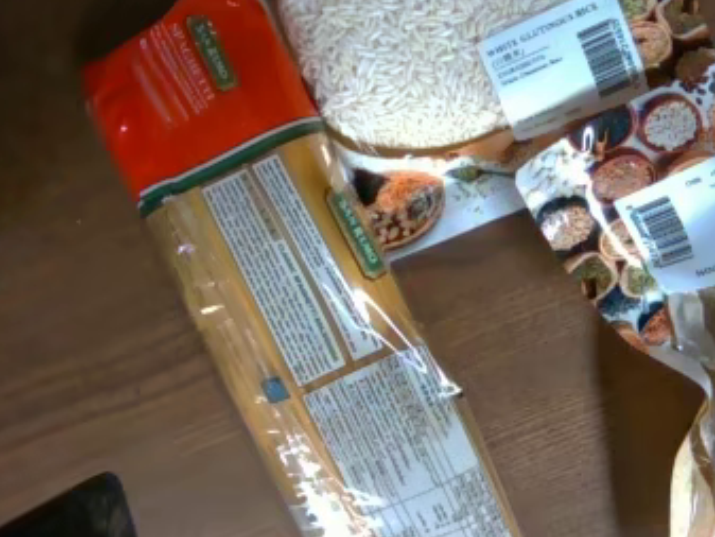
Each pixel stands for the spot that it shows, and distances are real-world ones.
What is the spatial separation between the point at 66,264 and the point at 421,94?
0.166 metres

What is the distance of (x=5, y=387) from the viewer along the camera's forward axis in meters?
0.318

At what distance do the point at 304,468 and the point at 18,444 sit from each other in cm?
14.3

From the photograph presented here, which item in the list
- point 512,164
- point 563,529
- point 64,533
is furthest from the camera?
point 563,529

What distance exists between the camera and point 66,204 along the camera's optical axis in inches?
11.89

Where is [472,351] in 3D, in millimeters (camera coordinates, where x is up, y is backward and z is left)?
(-33, -275, -47)

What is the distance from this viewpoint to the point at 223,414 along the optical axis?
0.300 meters

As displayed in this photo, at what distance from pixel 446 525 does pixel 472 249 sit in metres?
0.103

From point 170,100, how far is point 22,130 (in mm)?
102

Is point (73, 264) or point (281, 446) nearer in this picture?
point (281, 446)

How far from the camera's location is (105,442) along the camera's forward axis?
312 mm

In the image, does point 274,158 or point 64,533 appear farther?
point 274,158

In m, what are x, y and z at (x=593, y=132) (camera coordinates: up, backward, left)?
(0.045, -0.216, -0.077)

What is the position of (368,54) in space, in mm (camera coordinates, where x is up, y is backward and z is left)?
(74, -239, -4)

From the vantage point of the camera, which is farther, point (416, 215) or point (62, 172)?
point (62, 172)

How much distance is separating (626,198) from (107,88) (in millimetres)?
176

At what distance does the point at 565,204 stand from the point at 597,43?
56 mm

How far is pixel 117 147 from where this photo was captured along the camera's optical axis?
247mm

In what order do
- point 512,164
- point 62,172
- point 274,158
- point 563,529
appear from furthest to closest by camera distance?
1. point 62,172
2. point 563,529
3. point 512,164
4. point 274,158

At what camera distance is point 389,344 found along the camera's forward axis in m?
0.239

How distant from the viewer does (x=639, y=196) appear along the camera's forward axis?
216mm

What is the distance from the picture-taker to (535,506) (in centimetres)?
27.8

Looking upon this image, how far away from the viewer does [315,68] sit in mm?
241
